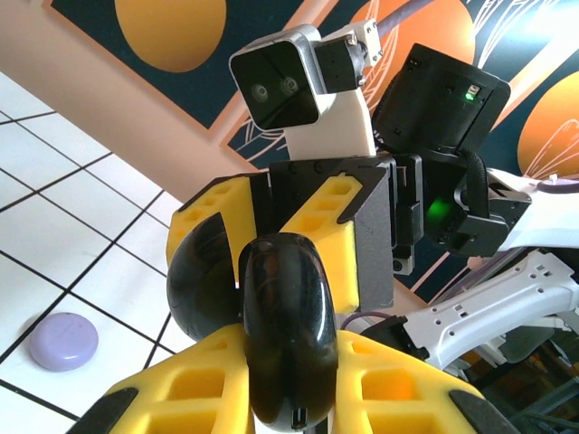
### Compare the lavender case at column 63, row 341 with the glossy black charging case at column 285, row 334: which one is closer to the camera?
the glossy black charging case

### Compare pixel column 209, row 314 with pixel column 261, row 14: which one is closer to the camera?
pixel column 209, row 314

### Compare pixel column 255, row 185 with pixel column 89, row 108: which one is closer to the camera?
pixel column 255, row 185

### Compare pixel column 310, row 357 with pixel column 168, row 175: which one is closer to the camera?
pixel column 310, row 357

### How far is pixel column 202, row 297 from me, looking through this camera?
4.1 inches

